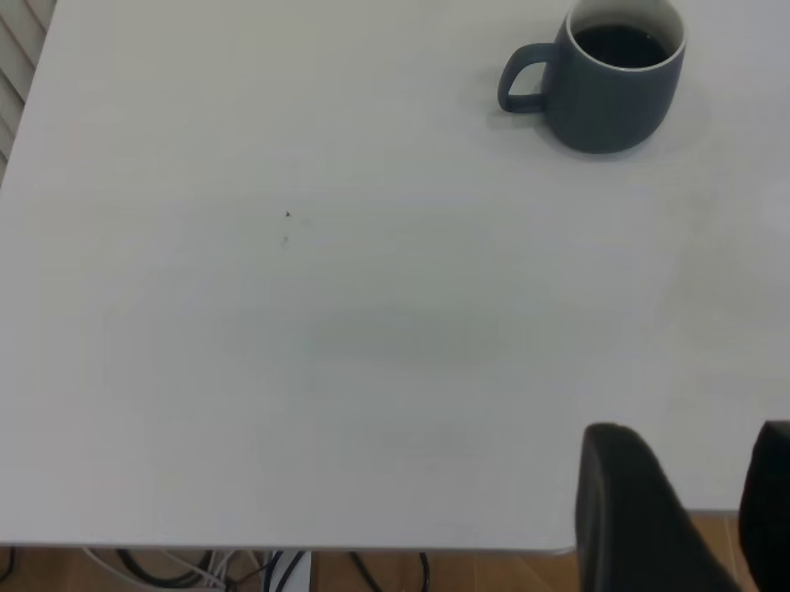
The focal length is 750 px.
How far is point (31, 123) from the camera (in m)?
0.606
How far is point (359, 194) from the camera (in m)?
0.564
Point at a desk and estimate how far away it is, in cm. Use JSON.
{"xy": [310, 371], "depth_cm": 50.4}
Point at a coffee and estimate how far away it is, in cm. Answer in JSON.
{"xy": [620, 46], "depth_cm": 56.6}
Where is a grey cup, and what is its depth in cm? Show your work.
Location: (616, 77)
Endpoints: (501, 77), (679, 77)
Size in pixels = 679 − 501 = 178 px
Actual size ≈ 12.1 cm
Depth = focal length × actual size / size in pixels = 750 × 12.1 / 178 = 51.0 cm
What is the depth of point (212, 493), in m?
0.471
